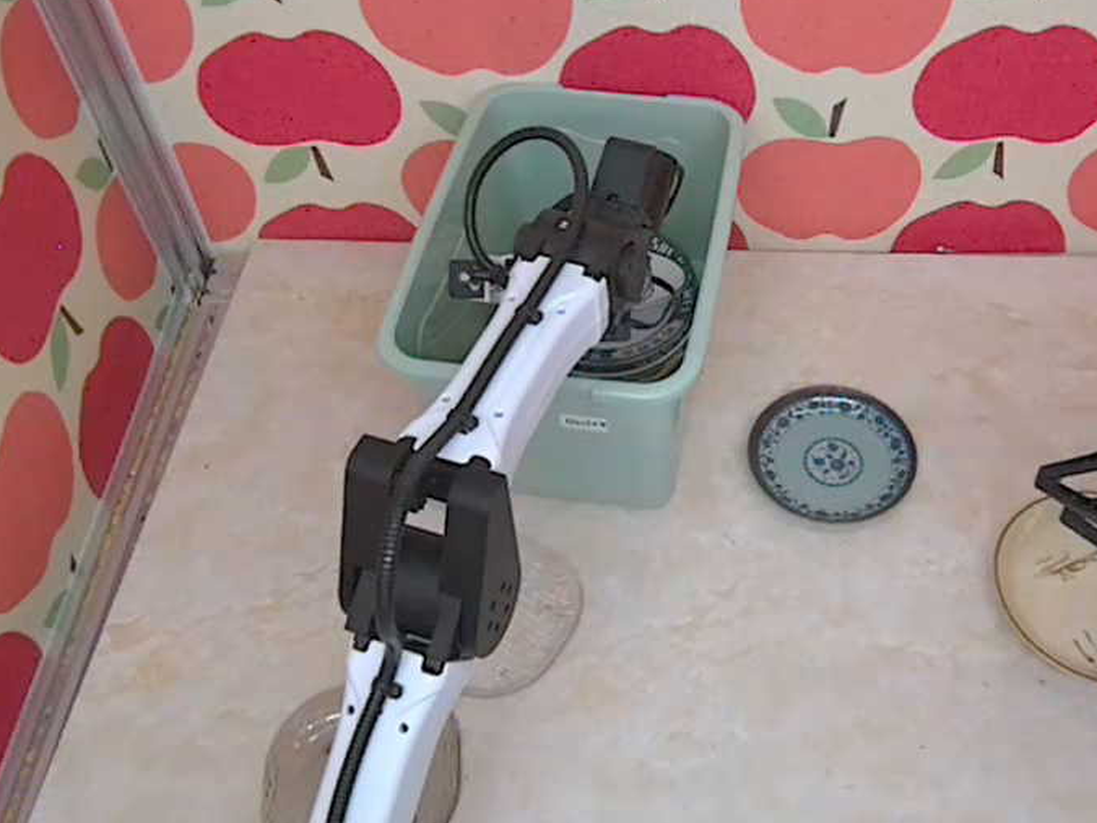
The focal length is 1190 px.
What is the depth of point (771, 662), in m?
0.96
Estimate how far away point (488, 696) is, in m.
0.94
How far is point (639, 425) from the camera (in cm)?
93.4
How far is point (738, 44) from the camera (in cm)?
109.3
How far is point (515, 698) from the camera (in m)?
0.94
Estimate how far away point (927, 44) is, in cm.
109.7
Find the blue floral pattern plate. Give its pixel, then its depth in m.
(816, 454), 1.074 m
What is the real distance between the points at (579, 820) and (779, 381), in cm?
44.7
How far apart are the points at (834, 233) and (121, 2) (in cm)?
71.0
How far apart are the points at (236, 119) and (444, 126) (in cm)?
19.7
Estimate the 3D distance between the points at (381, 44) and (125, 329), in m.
0.37
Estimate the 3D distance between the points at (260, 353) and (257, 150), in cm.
19.9
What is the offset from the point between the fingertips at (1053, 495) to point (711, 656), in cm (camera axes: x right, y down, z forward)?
-21.6, 15.1, 20.4
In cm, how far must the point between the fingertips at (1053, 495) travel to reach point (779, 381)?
41.5
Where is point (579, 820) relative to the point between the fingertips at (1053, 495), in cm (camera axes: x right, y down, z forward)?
-31.3, 25.1, 11.7
